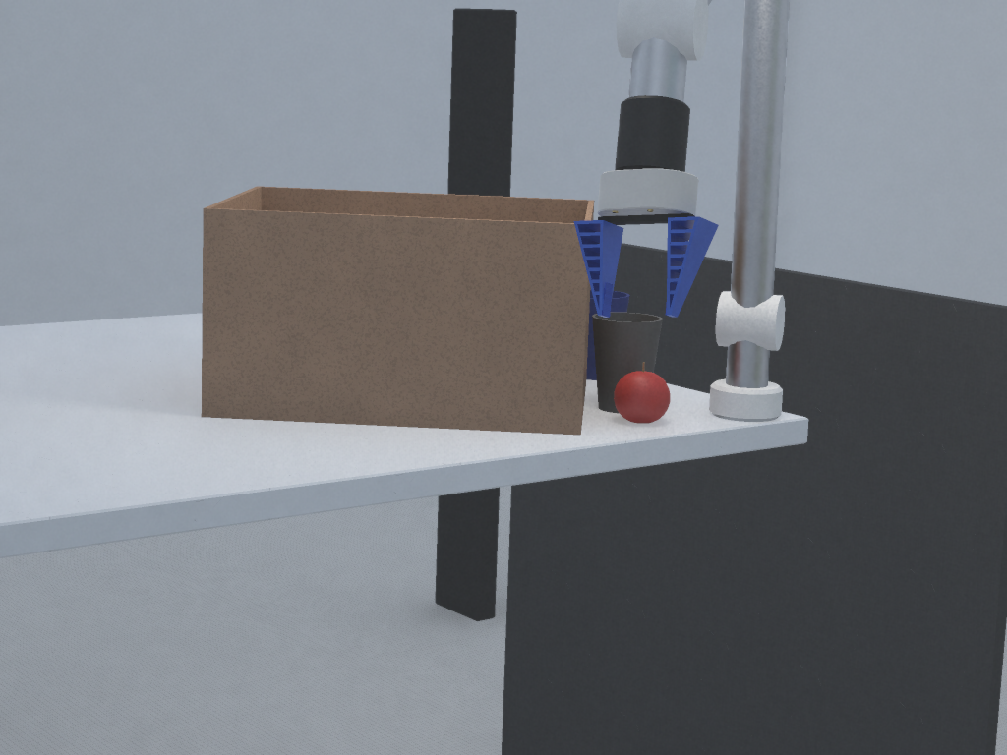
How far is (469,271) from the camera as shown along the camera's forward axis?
6.579 ft

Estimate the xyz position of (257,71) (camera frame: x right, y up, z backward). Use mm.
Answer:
(-689, 857, -5442)

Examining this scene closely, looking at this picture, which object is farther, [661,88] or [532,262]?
[532,262]

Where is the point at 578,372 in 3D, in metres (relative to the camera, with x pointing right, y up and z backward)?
(0.078, 0.006, -2.017)

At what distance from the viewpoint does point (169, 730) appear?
12.064 feet

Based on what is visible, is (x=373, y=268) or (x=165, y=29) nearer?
(x=373, y=268)

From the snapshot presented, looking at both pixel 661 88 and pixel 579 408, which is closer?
pixel 661 88

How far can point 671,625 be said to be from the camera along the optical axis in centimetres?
290.9

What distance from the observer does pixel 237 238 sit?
2014 millimetres

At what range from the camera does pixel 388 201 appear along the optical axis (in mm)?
2292

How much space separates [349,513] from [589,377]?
10.098ft

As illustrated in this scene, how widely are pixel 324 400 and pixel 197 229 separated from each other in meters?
3.492

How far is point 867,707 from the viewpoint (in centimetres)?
260.7

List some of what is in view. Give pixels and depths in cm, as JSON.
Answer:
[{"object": "cup", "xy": [622, 350], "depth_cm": 213.1}]

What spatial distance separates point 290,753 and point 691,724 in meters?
0.984

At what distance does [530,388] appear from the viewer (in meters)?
2.023

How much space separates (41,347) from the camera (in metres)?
2.440

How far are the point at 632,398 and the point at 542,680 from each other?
1197 mm
